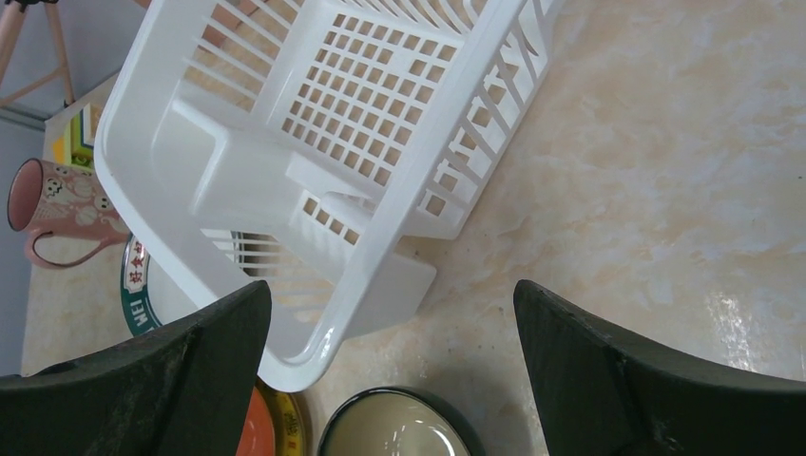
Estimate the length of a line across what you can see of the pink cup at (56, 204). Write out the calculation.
Actual size ≈ 13.0 cm
Edges: (31, 159), (87, 260)
Apparent size = √((87 − 31)² + (260 − 159)²) = 115 px
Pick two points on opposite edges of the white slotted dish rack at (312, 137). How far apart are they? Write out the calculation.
Actual size ≈ 31.2 cm
Edges: (136, 38), (465, 220)
Apparent size = √((465 − 136)² + (220 − 38)²) = 376 px
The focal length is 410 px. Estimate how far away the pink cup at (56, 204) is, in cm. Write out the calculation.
Distance from the camera = focal length × actual size / apparent size = 410 × 13.0 / 115 = 46.3 cm
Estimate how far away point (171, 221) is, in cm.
31.1
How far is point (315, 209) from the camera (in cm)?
39.6
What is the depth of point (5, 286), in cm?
69.2
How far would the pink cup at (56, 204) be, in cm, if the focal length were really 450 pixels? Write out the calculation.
Distance from the camera = focal length × actual size / apparent size = 450 × 13.0 / 115 = 50.9 cm
